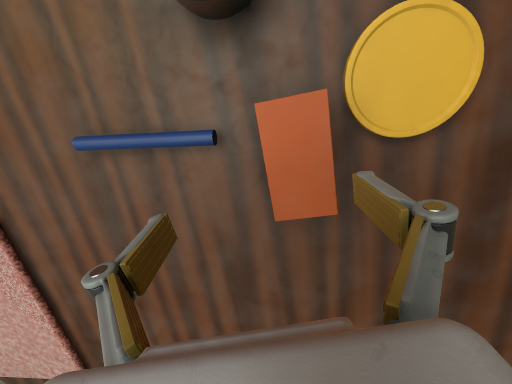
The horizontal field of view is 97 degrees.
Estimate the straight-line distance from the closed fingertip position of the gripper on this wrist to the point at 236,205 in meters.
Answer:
0.093

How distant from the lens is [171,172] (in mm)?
260

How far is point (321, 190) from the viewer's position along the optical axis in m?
0.187

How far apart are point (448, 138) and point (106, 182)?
1.205 feet

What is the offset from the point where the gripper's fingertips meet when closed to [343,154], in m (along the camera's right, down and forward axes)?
(0.084, -0.050, 0.054)

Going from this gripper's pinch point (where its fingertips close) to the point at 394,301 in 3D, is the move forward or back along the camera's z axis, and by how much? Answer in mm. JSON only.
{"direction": "back", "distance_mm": 104}

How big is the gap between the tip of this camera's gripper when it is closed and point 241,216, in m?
0.097

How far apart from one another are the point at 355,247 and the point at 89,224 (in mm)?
339

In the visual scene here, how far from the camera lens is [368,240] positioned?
9.96 inches

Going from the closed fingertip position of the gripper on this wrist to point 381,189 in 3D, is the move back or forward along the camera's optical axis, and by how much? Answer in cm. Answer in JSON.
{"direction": "back", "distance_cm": 4.2}

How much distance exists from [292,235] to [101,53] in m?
0.275

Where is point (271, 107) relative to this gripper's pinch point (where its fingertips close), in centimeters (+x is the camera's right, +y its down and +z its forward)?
(0.9, -7.6, -0.2)

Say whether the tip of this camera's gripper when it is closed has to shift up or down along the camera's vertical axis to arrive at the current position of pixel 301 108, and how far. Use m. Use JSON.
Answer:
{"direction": "up", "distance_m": 0.074}

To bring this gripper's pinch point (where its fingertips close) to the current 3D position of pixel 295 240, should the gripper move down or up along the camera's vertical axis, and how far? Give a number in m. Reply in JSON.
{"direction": "down", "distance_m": 0.044}

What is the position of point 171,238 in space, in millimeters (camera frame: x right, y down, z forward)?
(-65, 36, 174)

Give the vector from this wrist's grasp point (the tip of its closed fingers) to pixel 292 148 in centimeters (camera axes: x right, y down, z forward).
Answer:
(2.6, -4.7, 0.6)

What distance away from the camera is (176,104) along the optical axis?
9.16 inches

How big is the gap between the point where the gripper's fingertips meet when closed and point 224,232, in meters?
0.118

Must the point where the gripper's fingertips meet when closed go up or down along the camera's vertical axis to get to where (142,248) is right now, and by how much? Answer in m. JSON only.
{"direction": "down", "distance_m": 0.022}

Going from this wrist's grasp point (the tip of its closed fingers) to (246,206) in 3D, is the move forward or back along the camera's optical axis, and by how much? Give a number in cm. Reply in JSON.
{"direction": "forward", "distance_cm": 8.8}
